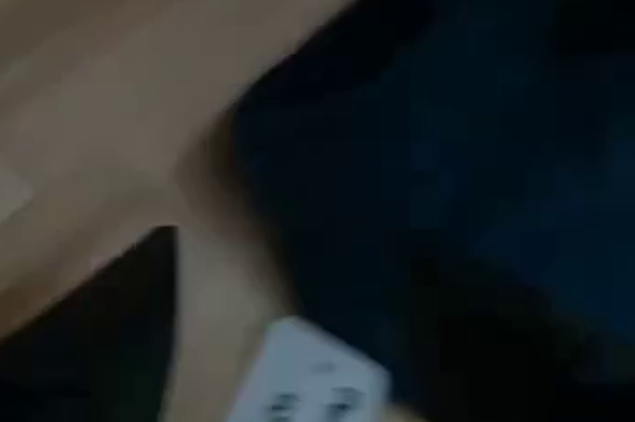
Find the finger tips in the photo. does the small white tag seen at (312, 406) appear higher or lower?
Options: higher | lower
lower
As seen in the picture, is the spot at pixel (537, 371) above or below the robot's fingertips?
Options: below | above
below
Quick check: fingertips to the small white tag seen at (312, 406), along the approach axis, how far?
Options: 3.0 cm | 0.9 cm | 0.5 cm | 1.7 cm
3.0 cm
